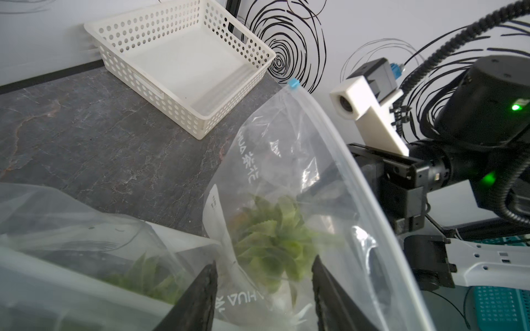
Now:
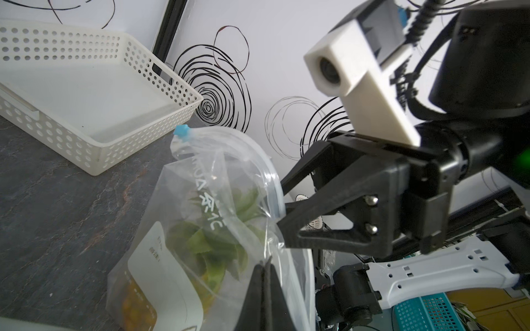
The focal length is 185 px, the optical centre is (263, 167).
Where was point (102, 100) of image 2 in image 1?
[194, 70]
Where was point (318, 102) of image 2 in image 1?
[415, 45]
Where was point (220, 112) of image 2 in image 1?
[291, 66]
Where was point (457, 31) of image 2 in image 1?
moved
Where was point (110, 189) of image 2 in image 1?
[210, 150]
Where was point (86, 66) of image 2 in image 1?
[178, 37]
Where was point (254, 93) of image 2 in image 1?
[330, 40]
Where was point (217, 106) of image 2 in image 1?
[288, 59]
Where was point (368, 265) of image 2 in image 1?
[450, 240]
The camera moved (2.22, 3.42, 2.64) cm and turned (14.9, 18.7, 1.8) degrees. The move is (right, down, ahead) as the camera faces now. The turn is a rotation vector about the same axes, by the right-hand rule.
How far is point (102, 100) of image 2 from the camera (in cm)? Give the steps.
Match in image 1: (194, 70)
Lens distortion: small, but non-square pixels can throw off triangulation
Depth ≈ 40.8 cm
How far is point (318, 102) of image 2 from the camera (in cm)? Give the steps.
Match in image 1: (415, 45)
Lens distortion: small, but non-square pixels can throw off triangulation
Depth ≈ 55.1 cm
